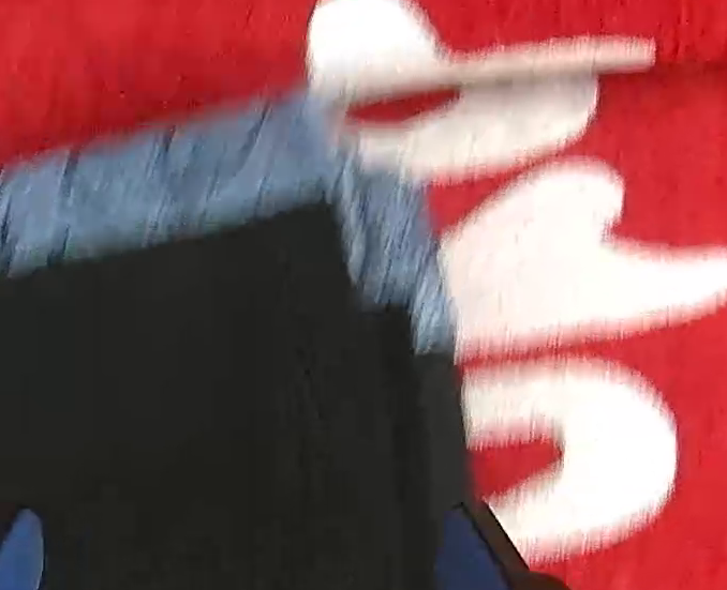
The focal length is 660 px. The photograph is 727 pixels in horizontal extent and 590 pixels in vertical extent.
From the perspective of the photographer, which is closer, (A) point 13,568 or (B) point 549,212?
(A) point 13,568

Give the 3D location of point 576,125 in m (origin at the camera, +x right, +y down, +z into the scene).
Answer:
(0.083, -0.065, 0.236)

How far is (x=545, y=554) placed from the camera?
0.635 ft

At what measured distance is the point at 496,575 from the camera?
3.46 inches

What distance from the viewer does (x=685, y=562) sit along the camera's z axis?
18.4 centimetres

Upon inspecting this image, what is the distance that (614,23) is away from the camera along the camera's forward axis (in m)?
0.199

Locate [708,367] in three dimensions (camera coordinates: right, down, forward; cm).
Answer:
(12.0, 2.2, 20.2)

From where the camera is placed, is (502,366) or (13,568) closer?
(13,568)

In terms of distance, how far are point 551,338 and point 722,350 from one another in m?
0.063

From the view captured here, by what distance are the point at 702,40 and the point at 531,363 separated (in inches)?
5.29

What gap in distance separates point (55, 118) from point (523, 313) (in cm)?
18.7

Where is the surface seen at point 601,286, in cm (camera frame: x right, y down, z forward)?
(8.3, -0.4, 21.7)

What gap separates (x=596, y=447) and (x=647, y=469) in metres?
0.020

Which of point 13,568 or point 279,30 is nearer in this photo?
point 13,568

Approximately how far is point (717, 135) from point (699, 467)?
12.5 cm

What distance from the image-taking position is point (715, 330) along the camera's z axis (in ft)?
0.672

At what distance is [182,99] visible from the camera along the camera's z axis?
0.223 m

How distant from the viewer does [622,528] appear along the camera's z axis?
0.627ft

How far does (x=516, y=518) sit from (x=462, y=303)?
0.242 feet

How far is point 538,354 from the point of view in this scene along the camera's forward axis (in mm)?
213

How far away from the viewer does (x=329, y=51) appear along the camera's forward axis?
21.1 centimetres
